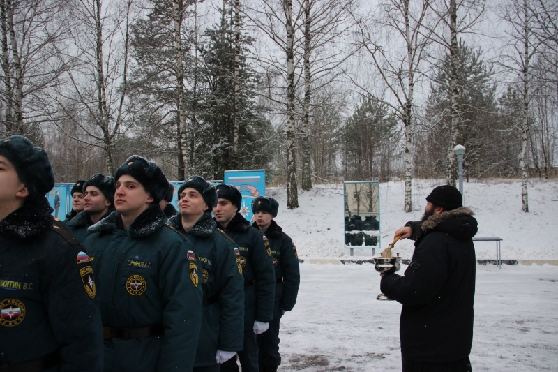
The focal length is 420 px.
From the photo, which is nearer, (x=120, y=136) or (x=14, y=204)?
(x=14, y=204)

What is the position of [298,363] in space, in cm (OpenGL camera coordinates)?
(24, -225, -537)

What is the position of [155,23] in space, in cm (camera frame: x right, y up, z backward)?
(-692, 908, -2370)

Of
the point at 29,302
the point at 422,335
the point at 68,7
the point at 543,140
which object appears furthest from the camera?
the point at 543,140

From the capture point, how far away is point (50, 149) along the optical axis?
4719 cm

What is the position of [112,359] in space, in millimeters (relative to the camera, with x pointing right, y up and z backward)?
(-906, -946, -2309)

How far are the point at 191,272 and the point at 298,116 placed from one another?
80.4 ft

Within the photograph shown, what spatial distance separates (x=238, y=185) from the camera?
44.1 ft

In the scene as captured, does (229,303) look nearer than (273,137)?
Yes

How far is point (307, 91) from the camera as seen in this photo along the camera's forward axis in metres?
21.8

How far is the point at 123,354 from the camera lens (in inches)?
90.8

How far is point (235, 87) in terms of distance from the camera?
21.1 metres

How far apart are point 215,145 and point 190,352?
19.1 meters

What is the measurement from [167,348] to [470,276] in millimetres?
2094

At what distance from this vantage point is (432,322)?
292cm

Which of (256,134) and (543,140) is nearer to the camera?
(256,134)

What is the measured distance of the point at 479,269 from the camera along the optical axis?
12.9 meters

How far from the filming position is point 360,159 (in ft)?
114

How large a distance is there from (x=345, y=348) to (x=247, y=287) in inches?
93.8

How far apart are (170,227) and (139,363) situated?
790mm

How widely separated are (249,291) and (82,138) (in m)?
42.3

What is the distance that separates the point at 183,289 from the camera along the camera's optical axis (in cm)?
241

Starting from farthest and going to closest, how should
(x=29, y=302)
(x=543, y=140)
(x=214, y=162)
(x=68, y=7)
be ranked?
(x=543, y=140)
(x=214, y=162)
(x=68, y=7)
(x=29, y=302)
